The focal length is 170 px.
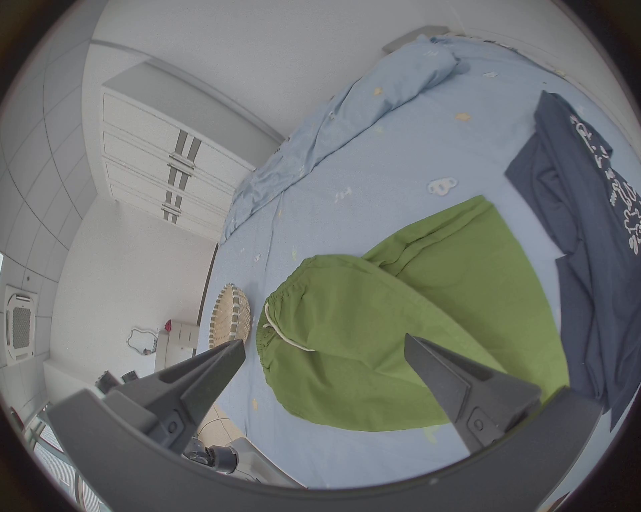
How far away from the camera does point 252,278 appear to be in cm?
60.1

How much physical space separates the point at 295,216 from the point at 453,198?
16.80 inches

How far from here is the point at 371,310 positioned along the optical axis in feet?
0.738

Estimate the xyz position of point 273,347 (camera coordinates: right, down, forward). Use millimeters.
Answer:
(-92, 184, 316)

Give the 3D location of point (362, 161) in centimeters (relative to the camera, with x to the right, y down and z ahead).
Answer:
(11.0, -24.5, 40.5)

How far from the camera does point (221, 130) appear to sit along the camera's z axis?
1.022 m

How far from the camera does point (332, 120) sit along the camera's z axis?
19.74 inches

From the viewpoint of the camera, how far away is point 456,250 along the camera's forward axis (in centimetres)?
19.4

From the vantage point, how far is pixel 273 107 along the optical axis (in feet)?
3.844

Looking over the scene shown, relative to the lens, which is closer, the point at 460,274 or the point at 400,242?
the point at 460,274

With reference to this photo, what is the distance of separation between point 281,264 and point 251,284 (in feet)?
0.597

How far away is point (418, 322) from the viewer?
18.5 cm

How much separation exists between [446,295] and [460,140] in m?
0.289

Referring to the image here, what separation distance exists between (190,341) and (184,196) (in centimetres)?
238.8

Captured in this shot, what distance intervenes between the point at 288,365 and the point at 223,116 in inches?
67.71

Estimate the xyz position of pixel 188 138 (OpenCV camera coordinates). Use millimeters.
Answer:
(-947, -847, 901)

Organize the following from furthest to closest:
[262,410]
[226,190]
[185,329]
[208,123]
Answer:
[185,329] > [226,190] > [208,123] > [262,410]

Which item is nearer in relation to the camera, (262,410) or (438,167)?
(438,167)

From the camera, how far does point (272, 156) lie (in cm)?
99.4

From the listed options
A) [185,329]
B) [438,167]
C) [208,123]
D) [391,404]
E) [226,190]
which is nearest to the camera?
[391,404]

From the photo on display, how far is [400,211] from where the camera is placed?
284 mm

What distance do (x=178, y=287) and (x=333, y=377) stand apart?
3.454 metres
